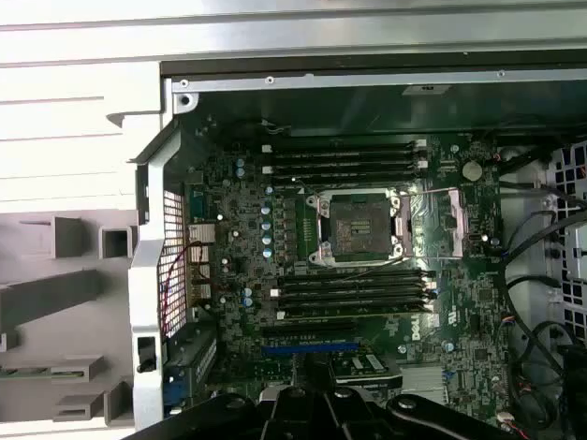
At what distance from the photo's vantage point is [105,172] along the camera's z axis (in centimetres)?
37.8

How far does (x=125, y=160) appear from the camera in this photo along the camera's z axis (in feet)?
0.717

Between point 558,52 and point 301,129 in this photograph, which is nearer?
point 558,52

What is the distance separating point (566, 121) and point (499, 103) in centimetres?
12.9

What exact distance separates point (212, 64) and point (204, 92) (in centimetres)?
1.7

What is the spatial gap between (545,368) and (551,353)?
3.0 centimetres

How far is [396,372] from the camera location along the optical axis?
301 mm

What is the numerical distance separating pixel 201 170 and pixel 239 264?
97 mm

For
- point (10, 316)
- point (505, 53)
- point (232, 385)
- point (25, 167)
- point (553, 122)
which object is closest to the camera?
point (505, 53)

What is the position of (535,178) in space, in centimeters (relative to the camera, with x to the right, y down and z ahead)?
(25.7, -4.4, 39.2)

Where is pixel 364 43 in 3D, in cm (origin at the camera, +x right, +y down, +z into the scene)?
(7.5, -18.5, 39.0)

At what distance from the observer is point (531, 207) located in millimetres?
388

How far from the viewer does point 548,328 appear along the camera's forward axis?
1.260 ft

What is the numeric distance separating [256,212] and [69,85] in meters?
0.237

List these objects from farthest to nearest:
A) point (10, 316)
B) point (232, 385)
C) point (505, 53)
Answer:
point (232, 385), point (10, 316), point (505, 53)

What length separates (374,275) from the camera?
363mm

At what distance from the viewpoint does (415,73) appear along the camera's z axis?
0.218 metres

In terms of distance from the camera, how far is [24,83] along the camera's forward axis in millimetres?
378

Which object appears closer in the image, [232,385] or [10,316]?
[10,316]

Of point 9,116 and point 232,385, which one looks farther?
point 9,116

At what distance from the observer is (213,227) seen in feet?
1.093

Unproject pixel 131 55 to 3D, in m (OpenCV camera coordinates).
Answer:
(-0.168, -0.171, 0.382)

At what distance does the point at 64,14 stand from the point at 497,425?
60.9 centimetres
